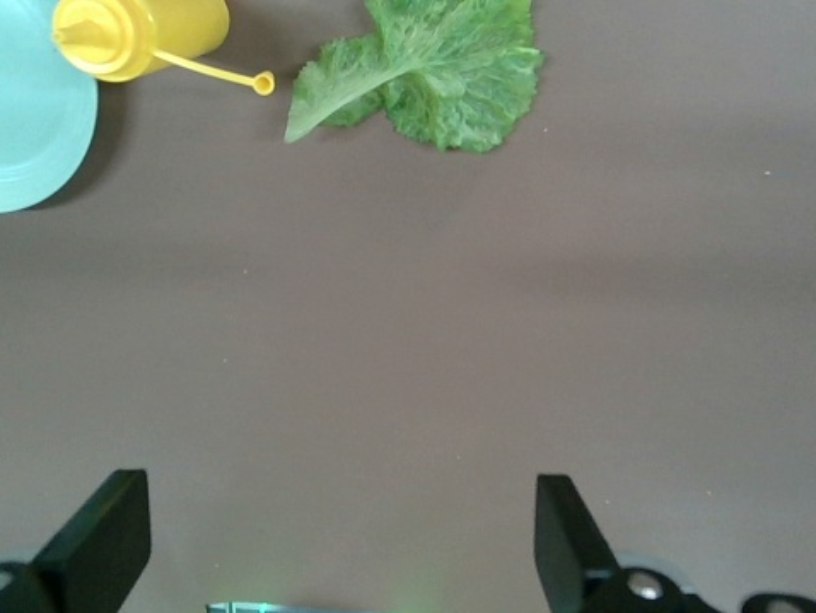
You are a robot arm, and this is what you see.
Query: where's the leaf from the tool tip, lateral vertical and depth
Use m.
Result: 0.050 metres right; 0.148 metres up; 0.275 metres forward
